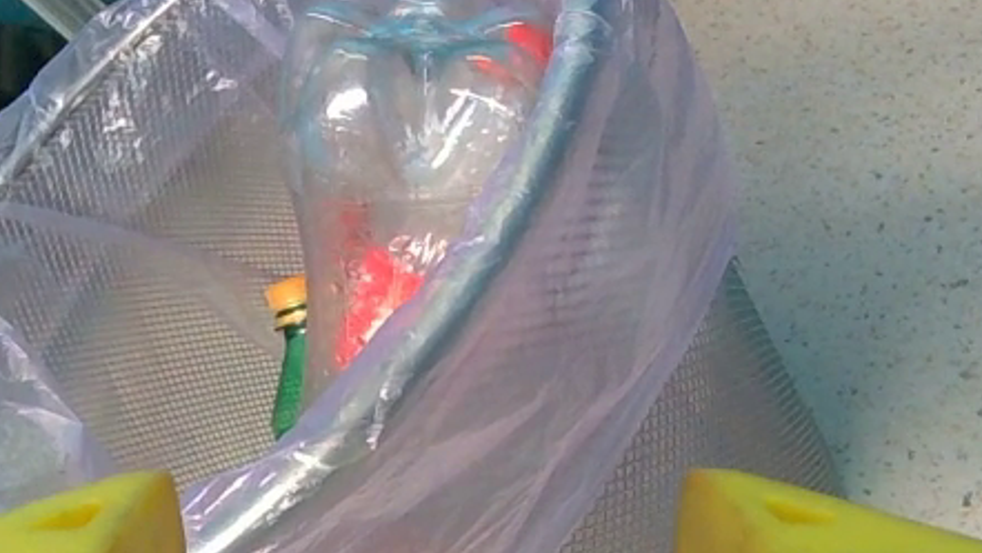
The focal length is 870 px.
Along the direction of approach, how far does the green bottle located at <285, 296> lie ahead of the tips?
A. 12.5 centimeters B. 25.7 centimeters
B.
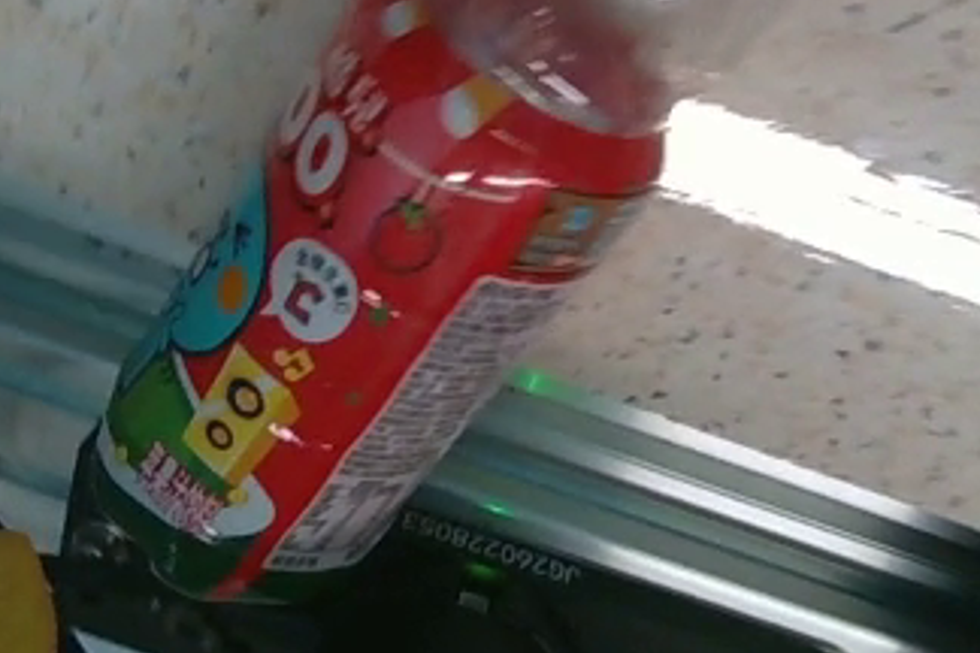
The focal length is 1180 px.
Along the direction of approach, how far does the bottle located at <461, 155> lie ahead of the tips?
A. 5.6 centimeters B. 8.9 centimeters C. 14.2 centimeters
B.
